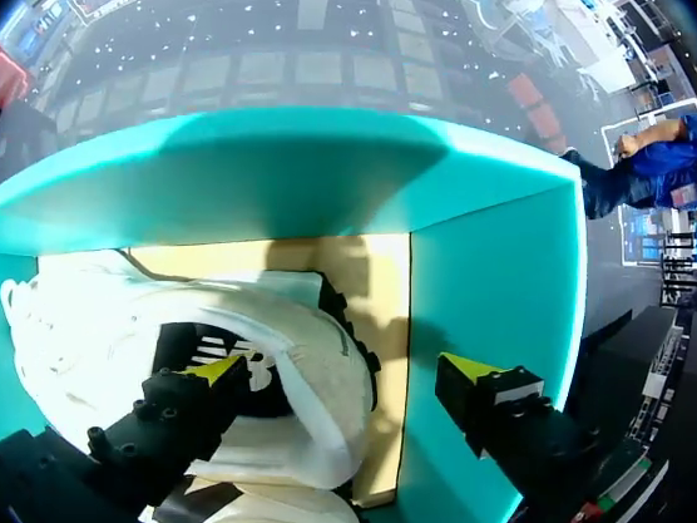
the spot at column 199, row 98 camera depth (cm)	16.4
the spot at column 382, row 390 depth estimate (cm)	19.1
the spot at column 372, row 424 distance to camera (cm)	19.1
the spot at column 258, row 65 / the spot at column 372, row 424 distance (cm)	31.8
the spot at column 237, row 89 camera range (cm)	17.0
